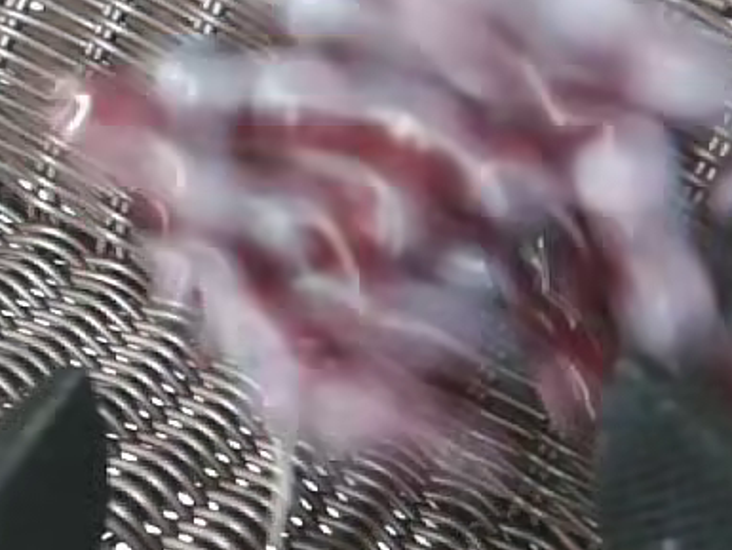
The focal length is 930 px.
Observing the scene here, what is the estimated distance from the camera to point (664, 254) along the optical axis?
0.719 ft

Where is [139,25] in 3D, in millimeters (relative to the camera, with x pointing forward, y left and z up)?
(265, 65, 71)

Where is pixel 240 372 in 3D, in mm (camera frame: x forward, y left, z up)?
(252, 34, -26)

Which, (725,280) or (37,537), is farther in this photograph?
(725,280)

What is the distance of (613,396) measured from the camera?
4.48 inches

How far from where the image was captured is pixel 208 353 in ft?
0.850

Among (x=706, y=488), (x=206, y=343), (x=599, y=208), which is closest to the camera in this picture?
(x=706, y=488)

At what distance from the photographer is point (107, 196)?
273mm

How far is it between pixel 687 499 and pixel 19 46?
243 millimetres

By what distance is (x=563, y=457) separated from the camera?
24.1cm

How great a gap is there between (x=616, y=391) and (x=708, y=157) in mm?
128

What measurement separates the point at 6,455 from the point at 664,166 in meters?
0.170

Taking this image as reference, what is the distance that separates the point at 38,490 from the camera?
0.100 m

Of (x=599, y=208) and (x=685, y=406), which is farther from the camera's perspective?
(x=599, y=208)

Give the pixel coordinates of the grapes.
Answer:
[417, 238]

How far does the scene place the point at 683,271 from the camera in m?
0.220

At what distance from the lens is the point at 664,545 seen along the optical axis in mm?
101
